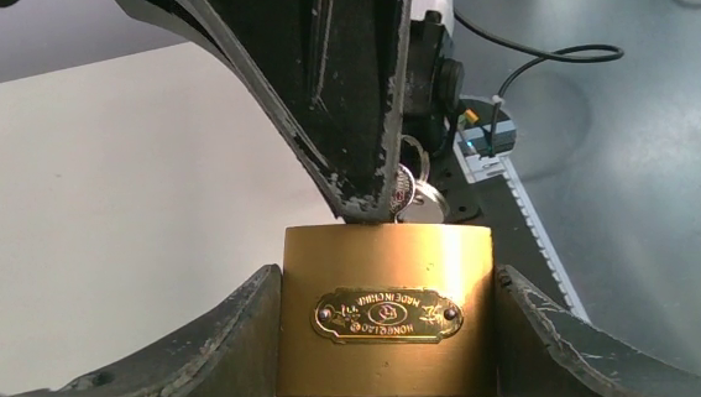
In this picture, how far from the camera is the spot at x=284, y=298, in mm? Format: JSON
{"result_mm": 135}
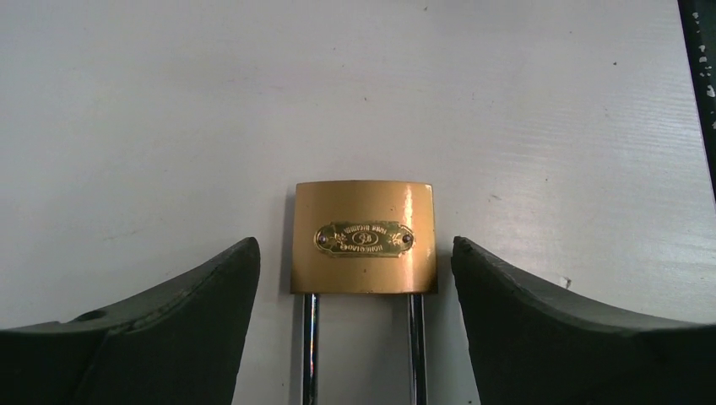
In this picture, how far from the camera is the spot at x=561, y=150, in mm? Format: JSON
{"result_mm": 171}
